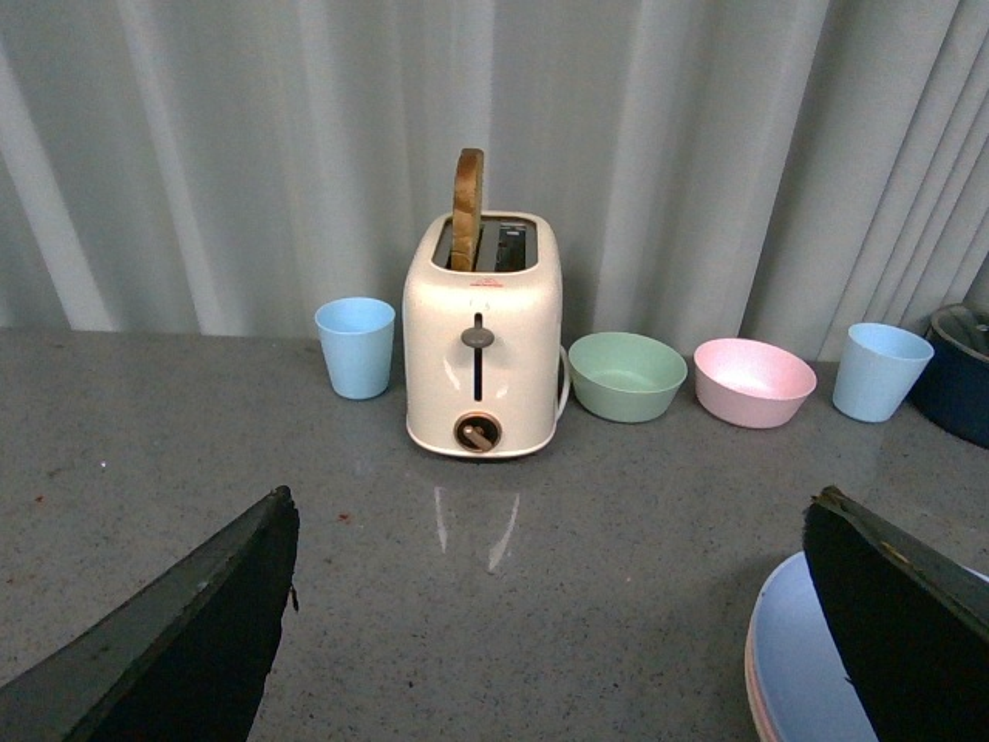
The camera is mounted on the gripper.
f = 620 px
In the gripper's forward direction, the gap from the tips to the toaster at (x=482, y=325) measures 340 millimeters.
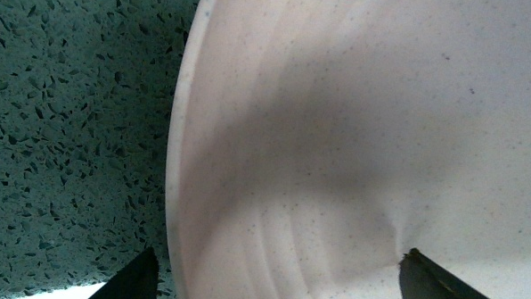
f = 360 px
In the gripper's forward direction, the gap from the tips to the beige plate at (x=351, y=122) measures 13 millimeters.
